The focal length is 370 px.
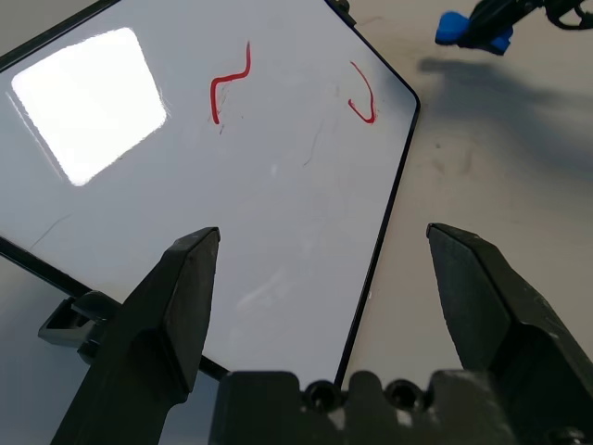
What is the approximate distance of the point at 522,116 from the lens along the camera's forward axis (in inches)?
5.58

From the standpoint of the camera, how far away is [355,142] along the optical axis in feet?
0.361

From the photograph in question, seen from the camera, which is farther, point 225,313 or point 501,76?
point 501,76

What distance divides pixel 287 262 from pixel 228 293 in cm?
1.6

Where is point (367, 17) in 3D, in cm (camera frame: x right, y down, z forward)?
(3.9, -11.5, 20.1)

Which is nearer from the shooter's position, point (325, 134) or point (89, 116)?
point (89, 116)

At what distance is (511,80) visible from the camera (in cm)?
15.8

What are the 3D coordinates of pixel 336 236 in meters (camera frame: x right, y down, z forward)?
(0.010, 0.003, 0.091)

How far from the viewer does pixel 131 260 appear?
0.197 ft

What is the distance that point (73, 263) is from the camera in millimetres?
55

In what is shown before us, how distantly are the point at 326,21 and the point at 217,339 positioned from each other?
0.110 metres

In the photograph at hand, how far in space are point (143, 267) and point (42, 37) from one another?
0.045 meters

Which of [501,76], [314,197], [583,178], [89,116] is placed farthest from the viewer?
[501,76]

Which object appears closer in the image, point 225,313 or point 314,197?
point 225,313

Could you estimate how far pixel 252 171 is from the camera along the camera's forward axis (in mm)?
82

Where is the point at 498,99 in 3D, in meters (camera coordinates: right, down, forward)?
(0.083, -0.052, 0.149)

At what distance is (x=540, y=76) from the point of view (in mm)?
159

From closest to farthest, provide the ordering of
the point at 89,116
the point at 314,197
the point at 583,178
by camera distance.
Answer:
1. the point at 89,116
2. the point at 314,197
3. the point at 583,178

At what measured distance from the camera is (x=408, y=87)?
0.474ft

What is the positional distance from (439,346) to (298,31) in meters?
0.098

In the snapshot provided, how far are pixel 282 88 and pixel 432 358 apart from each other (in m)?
0.078

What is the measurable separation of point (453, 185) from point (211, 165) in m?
0.081

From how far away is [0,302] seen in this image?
9.3 centimetres
